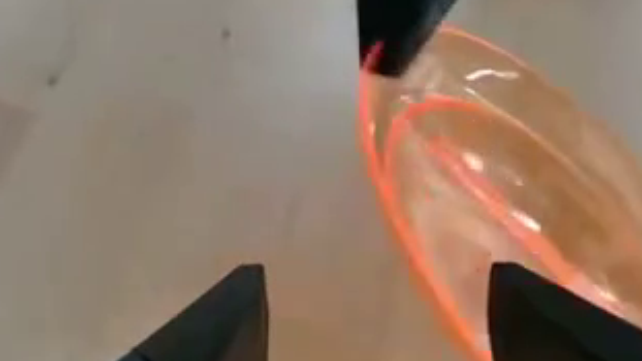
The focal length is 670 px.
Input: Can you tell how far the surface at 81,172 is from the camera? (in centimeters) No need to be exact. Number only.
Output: 22
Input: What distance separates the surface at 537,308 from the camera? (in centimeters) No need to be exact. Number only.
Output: 9
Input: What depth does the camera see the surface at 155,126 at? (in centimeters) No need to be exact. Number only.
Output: 24
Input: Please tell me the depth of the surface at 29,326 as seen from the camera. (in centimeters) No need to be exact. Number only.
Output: 19
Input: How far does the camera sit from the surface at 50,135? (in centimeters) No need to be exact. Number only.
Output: 23
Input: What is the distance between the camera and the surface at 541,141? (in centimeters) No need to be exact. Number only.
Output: 32
